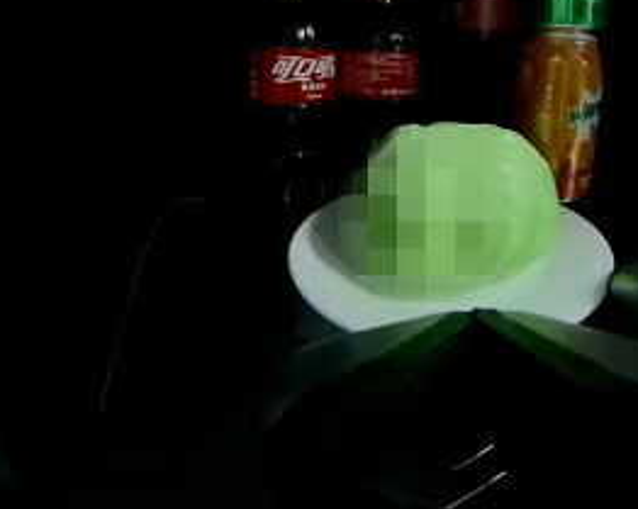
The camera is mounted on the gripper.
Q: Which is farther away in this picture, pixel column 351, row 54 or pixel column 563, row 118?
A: Pixel column 351, row 54
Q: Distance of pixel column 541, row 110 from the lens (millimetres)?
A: 186 mm
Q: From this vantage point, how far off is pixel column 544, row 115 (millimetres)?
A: 186 mm
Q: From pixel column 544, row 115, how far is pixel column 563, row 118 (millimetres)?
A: 13 mm
